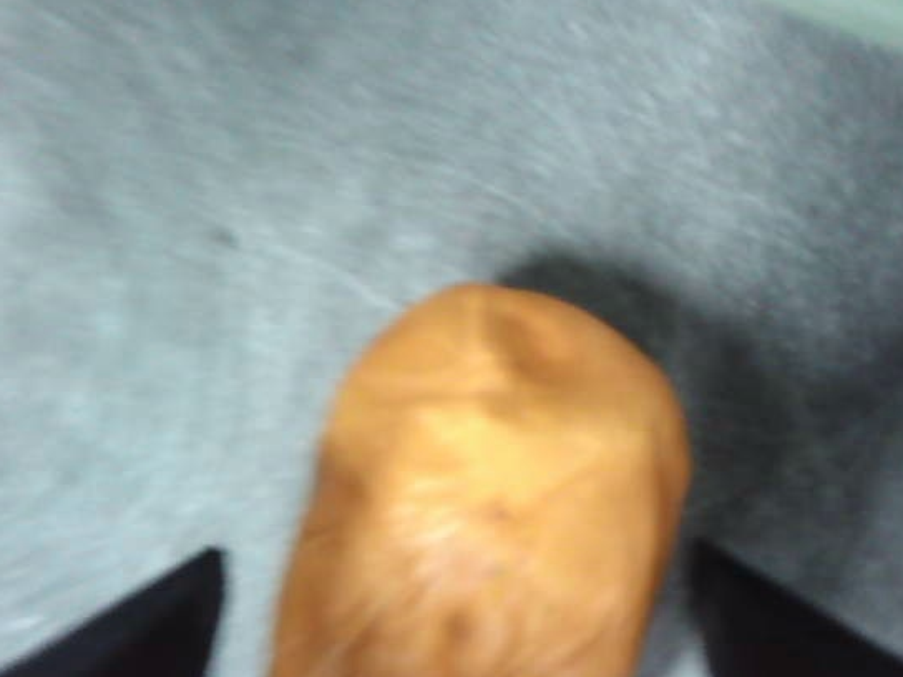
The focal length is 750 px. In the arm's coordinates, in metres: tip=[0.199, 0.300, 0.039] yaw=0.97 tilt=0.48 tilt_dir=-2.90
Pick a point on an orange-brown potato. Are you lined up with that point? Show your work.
Orange-brown potato: at (483, 541)
Going straight down, the gripper lands at: (461, 568)
Gap right in the picture ≈ 0.015 m
Gap up in the picture ≈ 0.014 m
Picture right, in the arm's axes = (cos(yaw), sin(yaw)) = (cos(0.97), sin(0.97)) = (0.565, 0.825)
Picture up, in the arm's axes = (-sin(yaw), cos(yaw)) = (-0.825, 0.565)
Move = gap right × picture right + gap up × picture up = 0.015 × (0.565, 0.825) + 0.014 × (-0.825, 0.565) = (-0.003, 0.020) m
New position = tip + move = (0.199, 0.300) + (-0.003, 0.020) = (0.196, 0.320) m
Length of the move = √((-0.003)² + 0.020²) = 0.02022 m
Lined up (within 0.02 m)? 0.02022 ≥ 0.02, so no
